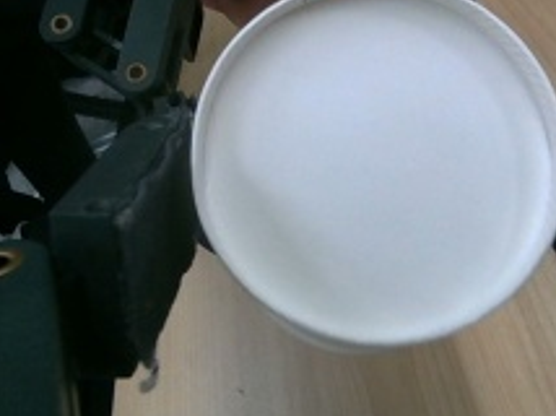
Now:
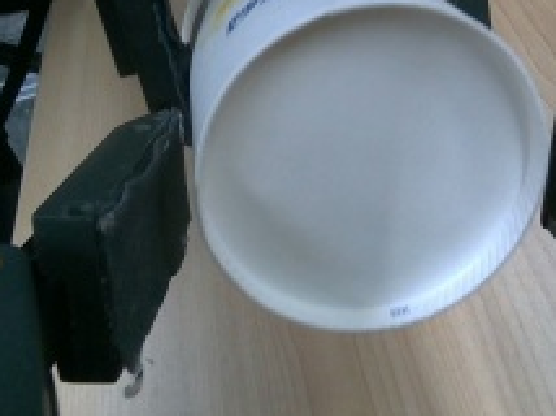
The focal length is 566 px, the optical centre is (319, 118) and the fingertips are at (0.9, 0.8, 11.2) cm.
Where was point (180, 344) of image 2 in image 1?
[265, 377]
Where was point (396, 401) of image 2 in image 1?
out of view
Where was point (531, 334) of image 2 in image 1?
out of view
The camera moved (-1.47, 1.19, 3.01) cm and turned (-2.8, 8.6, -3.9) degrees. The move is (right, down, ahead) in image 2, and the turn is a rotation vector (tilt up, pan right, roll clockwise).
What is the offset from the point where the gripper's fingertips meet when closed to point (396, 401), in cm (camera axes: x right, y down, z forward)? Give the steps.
Same point in image 1: out of view, so can't triangulate
Depth ~ 17.7 cm
Right of the camera = (x - centre x) * depth / focal length = (396 - 319) * 17.7 / 566 = 2.4 cm
Down from the camera = (y - centre y) * depth / focal length = (401 - 118) * 17.7 / 566 = 8.8 cm
From the fingertips = (right, down, depth) - fingertips = (2.4, 8.8, 17.7) - (0.9, 0.8, 11.2) = (1.5, 8.0, 6.5) cm
Is that point where the fingertips would close? no
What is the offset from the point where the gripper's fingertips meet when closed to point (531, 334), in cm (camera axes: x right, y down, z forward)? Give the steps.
Same point in image 1: out of view, so can't triangulate
Depth ~ 18.1 cm
Right of the camera = (x - centre x) * depth / focal length = (531 - 319) * 18.1 / 566 = 6.8 cm
Down from the camera = (y - centre y) * depth / focal length = (334 - 118) * 18.1 / 566 = 6.9 cm
From the fingertips = (right, down, depth) - fingertips = (6.8, 6.9, 18.1) - (0.9, 0.8, 11.2) = (5.9, 6.1, 6.9) cm
Is that point where the fingertips would close? no
